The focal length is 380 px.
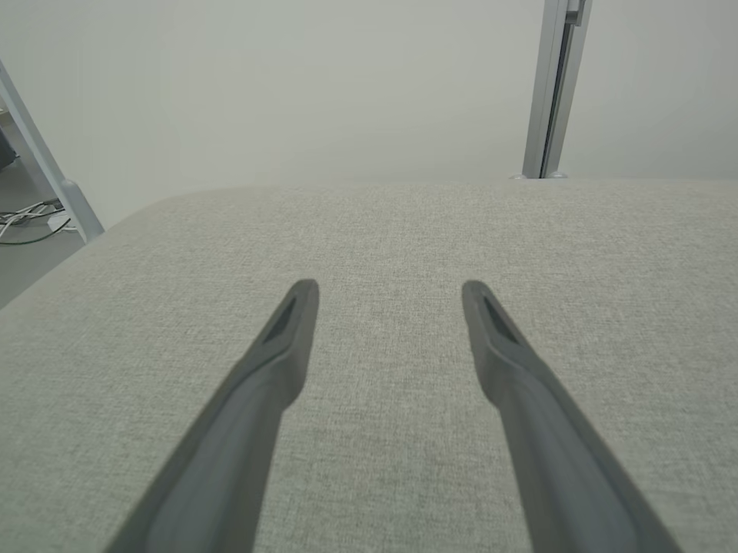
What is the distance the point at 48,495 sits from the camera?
0.175 meters

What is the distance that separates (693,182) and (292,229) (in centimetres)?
38.7

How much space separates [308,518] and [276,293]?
0.474 feet

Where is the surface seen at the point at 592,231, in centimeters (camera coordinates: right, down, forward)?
(17.1, -3.4, 27.2)

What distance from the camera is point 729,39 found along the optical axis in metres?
0.472

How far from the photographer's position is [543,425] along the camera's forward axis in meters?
0.063

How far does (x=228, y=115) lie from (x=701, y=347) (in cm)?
77.4

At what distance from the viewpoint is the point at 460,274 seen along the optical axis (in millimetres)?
250

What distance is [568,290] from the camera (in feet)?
0.729

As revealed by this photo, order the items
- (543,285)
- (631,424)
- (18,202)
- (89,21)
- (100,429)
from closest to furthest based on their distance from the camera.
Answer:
(631,424) → (100,429) → (543,285) → (89,21) → (18,202)

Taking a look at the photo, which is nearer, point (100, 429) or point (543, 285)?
point (100, 429)

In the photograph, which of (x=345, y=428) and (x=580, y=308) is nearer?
(x=345, y=428)

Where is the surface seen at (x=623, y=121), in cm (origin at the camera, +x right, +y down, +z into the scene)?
(42.5, -26.0, 57.9)

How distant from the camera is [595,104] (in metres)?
0.574

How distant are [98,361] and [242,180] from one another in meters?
0.633

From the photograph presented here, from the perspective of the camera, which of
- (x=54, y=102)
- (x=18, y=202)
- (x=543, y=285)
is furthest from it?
(x=18, y=202)

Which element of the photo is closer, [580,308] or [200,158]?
[580,308]

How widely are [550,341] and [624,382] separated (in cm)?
3.9

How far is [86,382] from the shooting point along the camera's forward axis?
0.226 m

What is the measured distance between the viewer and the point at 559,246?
0.260 m

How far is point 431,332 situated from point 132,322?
198 mm

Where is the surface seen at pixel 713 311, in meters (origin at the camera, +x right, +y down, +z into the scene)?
(0.195, 0.020, 0.193)

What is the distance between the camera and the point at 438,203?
0.346 m
